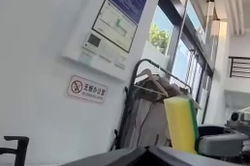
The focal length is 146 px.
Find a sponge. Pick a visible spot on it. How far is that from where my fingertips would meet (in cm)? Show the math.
Where the fingertips would meet: at (157, 139), depth ≈ 11.0 cm
Sponge: at (179, 123), depth ≈ 21.0 cm
Forward = object depth - fingertip depth = 21.0 - 11.0 = 10.0 cm
Right of the fingertips ≈ 4.0 cm
Down from the fingertips ≈ 2.3 cm
Total distance = √(forward² + right² + down²) = √(10.0² + 4.0² + 2.3²) = 11.0 cm
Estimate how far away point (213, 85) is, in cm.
422.3
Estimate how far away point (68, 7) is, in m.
0.65
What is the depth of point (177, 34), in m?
2.18
